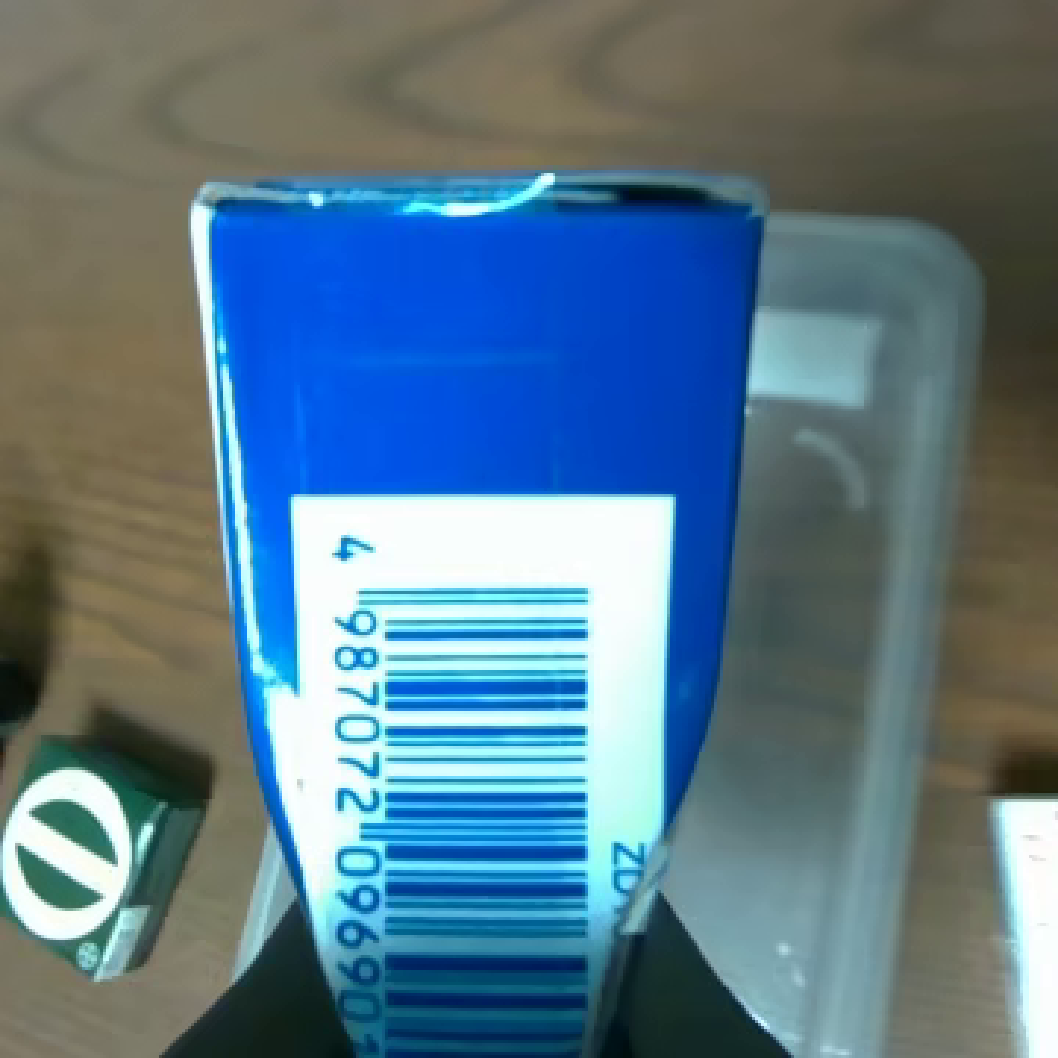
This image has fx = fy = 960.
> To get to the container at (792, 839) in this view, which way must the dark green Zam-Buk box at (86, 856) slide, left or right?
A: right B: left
A: right
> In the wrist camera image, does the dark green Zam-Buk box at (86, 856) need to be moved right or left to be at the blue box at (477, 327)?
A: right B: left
A: right
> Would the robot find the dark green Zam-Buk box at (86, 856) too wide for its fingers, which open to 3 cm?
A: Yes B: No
A: Yes
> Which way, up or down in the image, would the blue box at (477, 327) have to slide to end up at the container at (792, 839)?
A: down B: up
A: down
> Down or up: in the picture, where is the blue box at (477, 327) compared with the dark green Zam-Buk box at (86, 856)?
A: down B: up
B: up
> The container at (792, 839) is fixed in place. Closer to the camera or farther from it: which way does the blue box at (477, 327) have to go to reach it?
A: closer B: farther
B: farther
